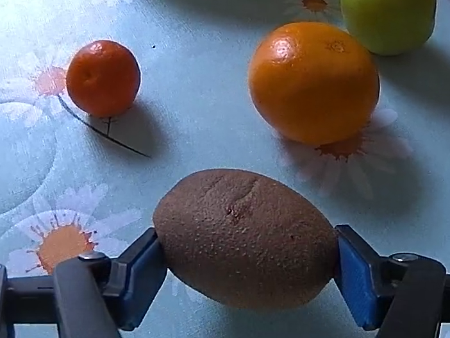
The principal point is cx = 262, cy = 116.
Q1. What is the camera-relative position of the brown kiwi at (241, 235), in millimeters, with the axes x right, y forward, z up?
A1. (-2, 128, -29)

